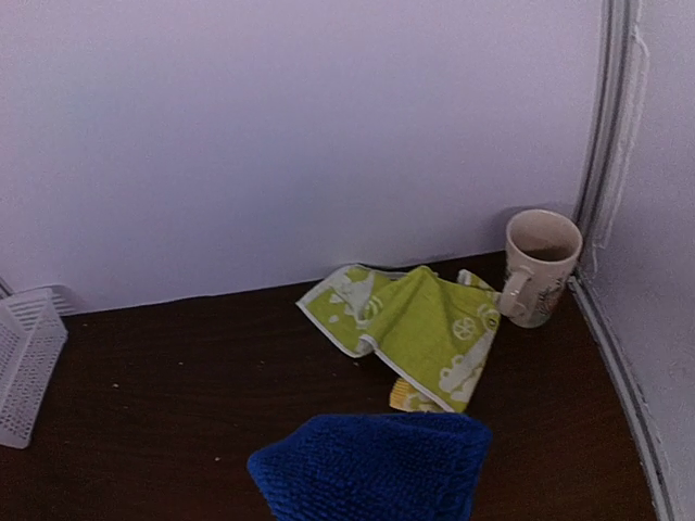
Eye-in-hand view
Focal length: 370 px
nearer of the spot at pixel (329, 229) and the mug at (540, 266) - The mug at (540, 266)
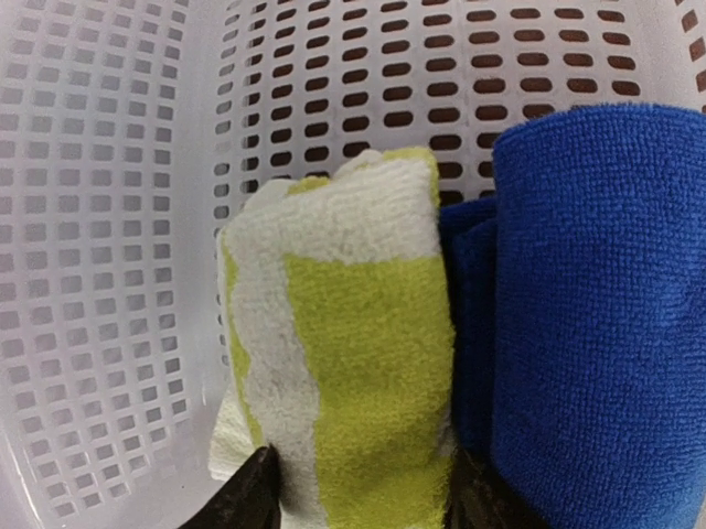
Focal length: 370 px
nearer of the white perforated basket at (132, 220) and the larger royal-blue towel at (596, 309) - The larger royal-blue towel
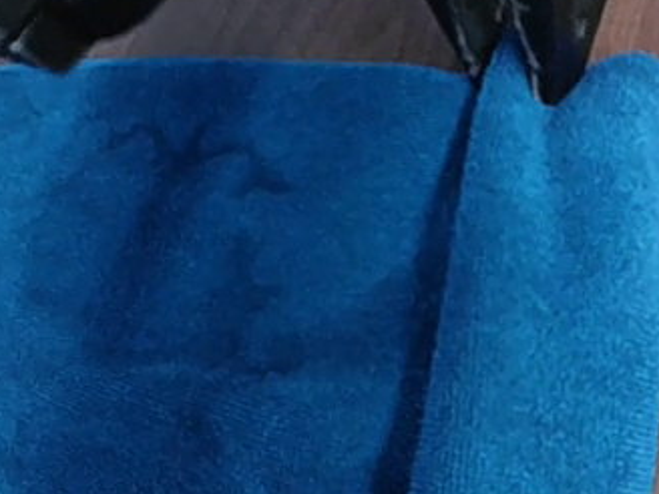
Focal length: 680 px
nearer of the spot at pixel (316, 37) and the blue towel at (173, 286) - The blue towel at (173, 286)
